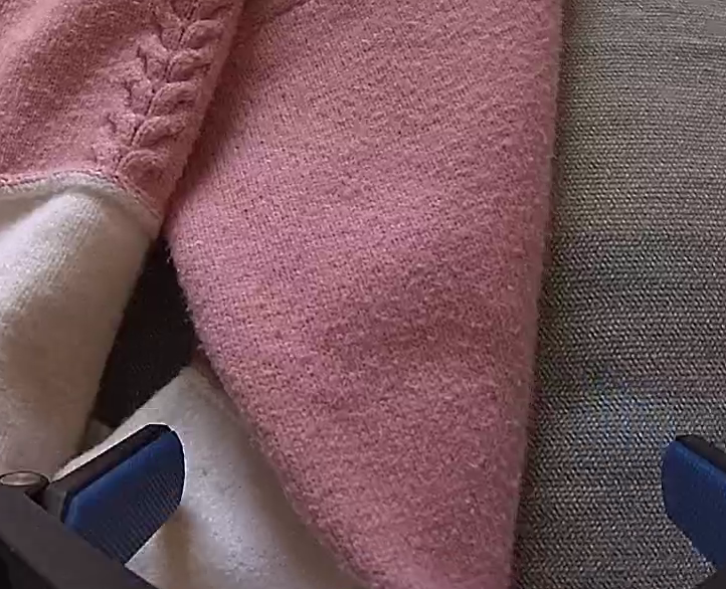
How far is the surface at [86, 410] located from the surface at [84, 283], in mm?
About 32 mm.

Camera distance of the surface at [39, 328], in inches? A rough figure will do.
About 6 in.

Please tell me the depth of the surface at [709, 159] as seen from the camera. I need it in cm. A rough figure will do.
About 18 cm.

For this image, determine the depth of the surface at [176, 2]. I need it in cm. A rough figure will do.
About 18 cm.

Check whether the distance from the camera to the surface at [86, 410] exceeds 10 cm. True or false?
True.

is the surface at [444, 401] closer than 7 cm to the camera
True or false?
False.

